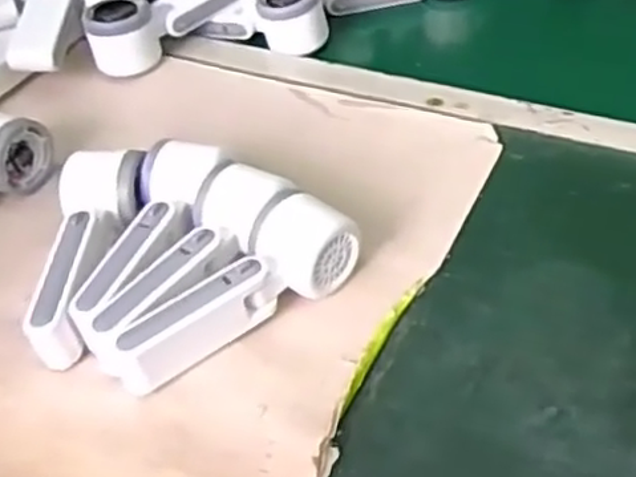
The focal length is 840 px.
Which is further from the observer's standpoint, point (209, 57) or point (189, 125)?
point (209, 57)

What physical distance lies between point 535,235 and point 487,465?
0.184m

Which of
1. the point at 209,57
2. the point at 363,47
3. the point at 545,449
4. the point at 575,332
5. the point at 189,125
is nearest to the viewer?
the point at 545,449

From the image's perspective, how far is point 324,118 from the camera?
0.691 m

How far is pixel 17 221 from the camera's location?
2.126 feet

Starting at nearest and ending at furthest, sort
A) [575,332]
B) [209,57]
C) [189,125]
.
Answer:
[575,332] < [189,125] < [209,57]

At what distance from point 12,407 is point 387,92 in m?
0.387

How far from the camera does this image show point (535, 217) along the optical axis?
0.590 m

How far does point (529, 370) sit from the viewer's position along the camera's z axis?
503 mm

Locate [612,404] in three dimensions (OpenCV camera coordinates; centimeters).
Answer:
(17.2, 9.7, 48.0)

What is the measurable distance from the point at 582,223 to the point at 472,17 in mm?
404

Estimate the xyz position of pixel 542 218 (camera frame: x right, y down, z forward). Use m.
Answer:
(0.160, -0.014, 0.589)

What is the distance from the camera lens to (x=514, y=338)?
1.711 feet

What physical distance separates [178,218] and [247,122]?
0.159m

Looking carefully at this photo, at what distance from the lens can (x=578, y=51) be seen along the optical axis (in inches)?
77.02

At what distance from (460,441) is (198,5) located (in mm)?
499

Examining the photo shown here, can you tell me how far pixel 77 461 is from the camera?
49.0 cm

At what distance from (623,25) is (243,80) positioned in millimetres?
1450

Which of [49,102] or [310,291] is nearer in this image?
[310,291]

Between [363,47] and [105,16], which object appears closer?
[105,16]

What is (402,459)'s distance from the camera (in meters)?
0.467

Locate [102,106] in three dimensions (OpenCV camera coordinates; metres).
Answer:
(-0.191, -0.117, 0.764)

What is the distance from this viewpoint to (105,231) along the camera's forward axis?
0.576m
